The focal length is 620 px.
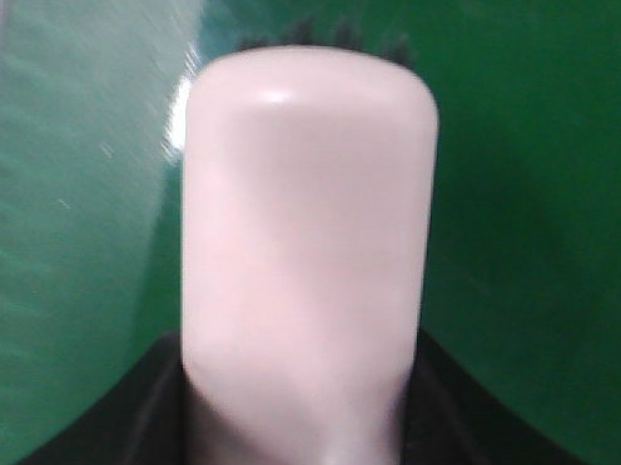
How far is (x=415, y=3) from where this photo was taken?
0.234m

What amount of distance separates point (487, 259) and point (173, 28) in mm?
153

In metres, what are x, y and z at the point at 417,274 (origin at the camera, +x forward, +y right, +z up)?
(0.104, 0.018, -0.007)

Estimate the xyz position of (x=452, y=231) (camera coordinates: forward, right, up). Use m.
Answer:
(0.246, 0.056, 0.000)

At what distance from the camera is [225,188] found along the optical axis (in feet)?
0.303

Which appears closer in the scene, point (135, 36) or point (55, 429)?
point (135, 36)

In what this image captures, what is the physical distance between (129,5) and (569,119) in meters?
0.174

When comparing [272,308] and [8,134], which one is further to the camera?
[8,134]

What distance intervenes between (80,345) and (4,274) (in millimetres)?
44

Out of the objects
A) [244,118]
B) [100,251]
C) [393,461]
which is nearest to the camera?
[244,118]

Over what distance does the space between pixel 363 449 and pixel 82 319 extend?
0.692 ft

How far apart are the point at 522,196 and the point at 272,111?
0.175 meters

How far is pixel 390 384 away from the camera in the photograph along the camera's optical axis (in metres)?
0.102

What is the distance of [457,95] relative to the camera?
23.7 cm

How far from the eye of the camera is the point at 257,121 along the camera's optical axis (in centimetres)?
8.9

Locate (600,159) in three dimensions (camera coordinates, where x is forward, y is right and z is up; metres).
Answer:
(0.236, 0.108, 0.028)

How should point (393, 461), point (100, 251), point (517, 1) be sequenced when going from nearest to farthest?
point (393, 461) → point (517, 1) → point (100, 251)

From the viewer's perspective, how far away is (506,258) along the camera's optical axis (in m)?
0.246

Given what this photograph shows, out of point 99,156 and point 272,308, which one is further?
point 99,156

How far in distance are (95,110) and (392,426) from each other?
19.2 cm

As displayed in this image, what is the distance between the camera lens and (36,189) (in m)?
0.253

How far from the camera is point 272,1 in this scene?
0.237m

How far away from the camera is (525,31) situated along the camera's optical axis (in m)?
0.232
